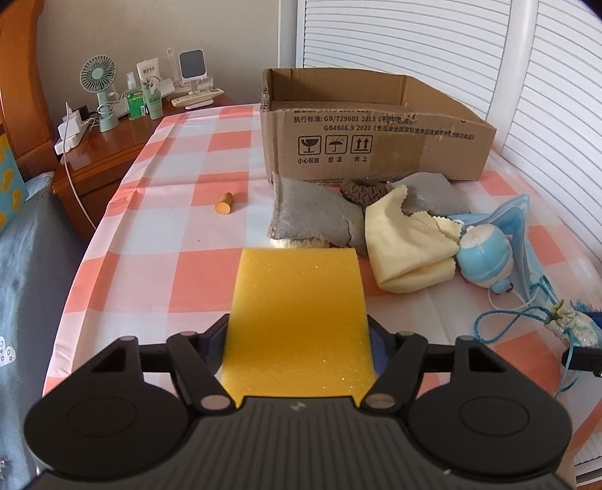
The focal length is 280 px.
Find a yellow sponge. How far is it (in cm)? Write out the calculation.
Location: (297, 337)
Edge pixels: (228, 326), (367, 325)
Size in the image = sqrt((367 - 228)^2 + (326 - 325)^2) = 139 px
Real size ≈ 6.2 cm
Depth = focal length * real size / size in the image = 280 * 6.2 / 139 = 12.5 cm
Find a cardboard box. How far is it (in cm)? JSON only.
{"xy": [331, 124], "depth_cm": 22.0}
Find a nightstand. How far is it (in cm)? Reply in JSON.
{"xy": [99, 162], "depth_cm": 43.7}
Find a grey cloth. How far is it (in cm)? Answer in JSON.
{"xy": [308, 210], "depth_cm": 20.0}
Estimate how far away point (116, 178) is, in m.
0.478
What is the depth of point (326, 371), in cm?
10.3
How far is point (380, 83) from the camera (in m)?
0.404
